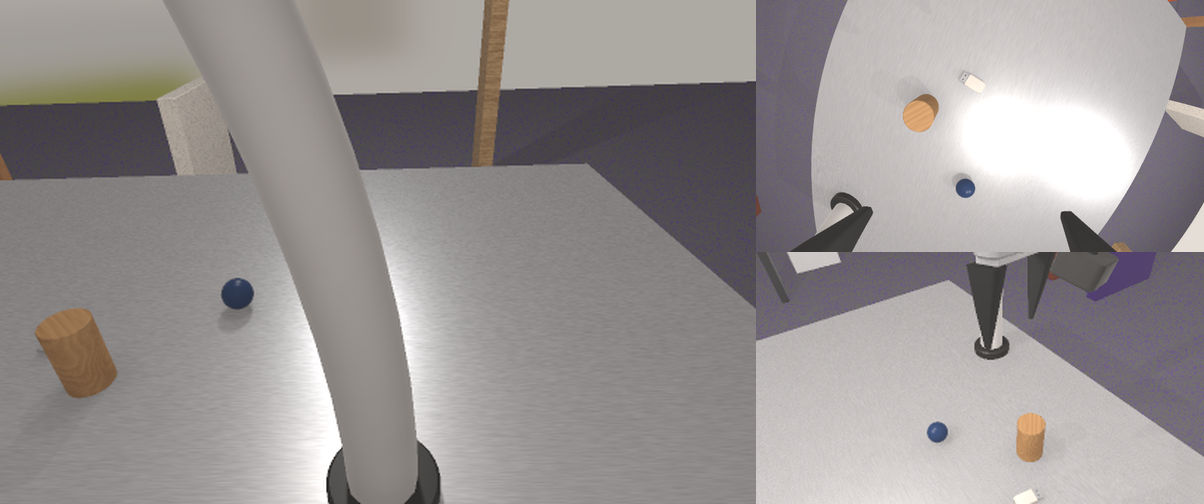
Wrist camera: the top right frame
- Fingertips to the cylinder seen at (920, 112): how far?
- about 22.0 centimeters
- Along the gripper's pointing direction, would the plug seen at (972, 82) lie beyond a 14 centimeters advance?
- yes
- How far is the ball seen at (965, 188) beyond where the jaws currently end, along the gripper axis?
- about 24.9 centimeters
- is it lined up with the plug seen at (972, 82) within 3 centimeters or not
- no
